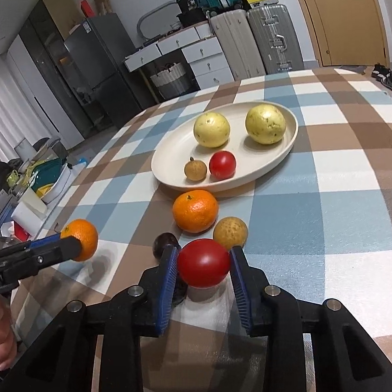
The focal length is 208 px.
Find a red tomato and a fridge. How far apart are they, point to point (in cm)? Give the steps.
Red tomato: at (204, 262), depth ≈ 11.1 cm
Fridge: at (99, 69), depth ≈ 185.0 cm
Difference across the image ≈ 200.6 cm
Depth difference = 185.0 - 11.1 = 173.9 cm
Total distance = sqrt(difference across the image^2 + depth difference^2) = sqrt(200.6^2 + 173.9^2) = 265.5 cm
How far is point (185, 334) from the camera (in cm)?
13.1
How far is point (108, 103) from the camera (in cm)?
223.1
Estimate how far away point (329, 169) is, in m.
0.183
